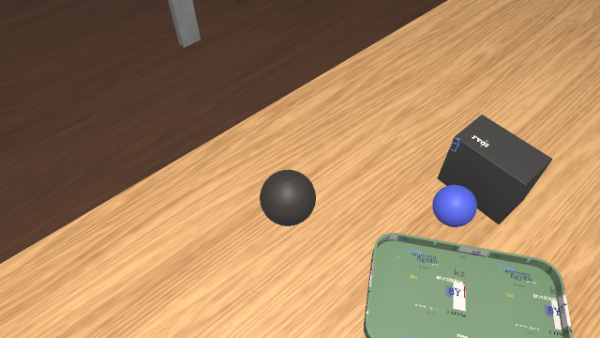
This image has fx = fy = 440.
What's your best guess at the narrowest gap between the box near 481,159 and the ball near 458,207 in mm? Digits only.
9

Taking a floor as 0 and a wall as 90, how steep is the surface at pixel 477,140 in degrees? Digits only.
0

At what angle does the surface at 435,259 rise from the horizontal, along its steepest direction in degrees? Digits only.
0

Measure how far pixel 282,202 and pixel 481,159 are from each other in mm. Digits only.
197

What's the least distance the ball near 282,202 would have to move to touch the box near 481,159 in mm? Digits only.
143

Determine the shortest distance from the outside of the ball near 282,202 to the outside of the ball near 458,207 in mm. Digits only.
119

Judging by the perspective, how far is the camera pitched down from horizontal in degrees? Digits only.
52

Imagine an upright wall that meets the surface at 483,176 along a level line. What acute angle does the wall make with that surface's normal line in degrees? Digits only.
90

